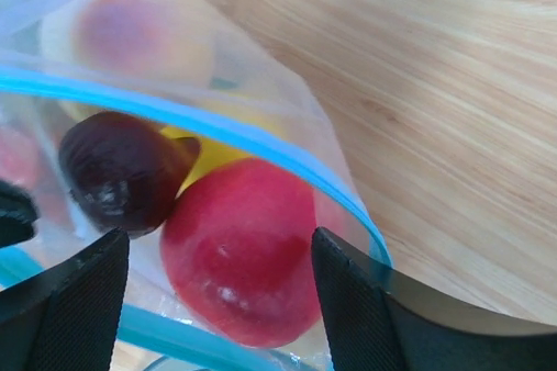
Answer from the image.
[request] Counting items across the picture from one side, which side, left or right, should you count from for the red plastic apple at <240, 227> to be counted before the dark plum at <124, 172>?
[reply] right
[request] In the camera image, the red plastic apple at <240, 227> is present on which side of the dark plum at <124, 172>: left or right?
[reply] right
